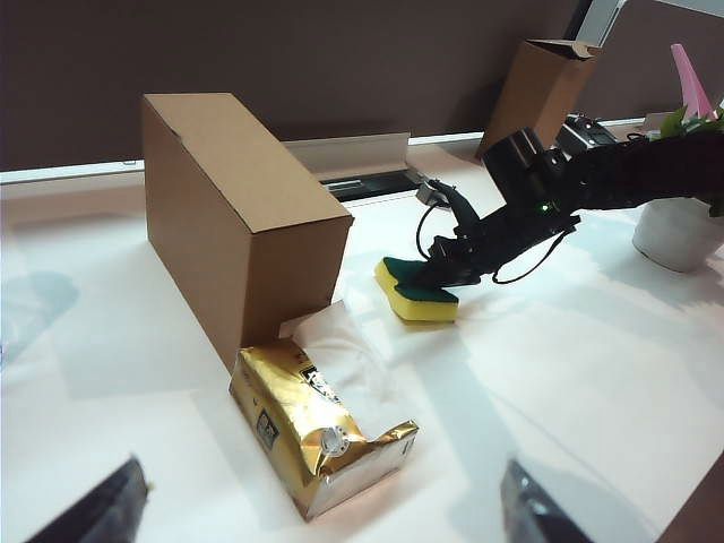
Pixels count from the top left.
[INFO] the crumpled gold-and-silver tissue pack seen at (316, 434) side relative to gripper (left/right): left
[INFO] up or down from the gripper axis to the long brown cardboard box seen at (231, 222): down
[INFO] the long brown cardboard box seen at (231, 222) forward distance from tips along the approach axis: 29.7 cm
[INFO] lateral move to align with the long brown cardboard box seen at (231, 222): 10.1 cm left
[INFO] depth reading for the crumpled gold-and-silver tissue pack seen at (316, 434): 38.2 cm
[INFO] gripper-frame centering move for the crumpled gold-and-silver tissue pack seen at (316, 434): 3.4 cm left, 21.1 cm down
